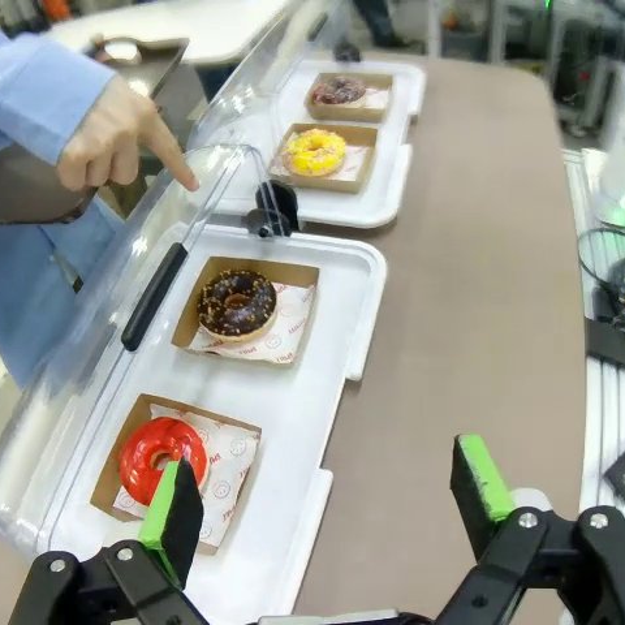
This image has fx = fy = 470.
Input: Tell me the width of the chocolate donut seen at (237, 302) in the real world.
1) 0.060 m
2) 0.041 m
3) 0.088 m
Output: 3
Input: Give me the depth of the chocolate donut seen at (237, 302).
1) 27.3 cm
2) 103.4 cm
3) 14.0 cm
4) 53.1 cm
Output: 4
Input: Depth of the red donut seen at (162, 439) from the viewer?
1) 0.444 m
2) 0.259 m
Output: 1
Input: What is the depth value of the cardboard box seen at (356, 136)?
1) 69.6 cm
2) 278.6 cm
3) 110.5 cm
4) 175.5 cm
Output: 1
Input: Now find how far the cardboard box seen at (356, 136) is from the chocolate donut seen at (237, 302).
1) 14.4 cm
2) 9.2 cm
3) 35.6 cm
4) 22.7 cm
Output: 3
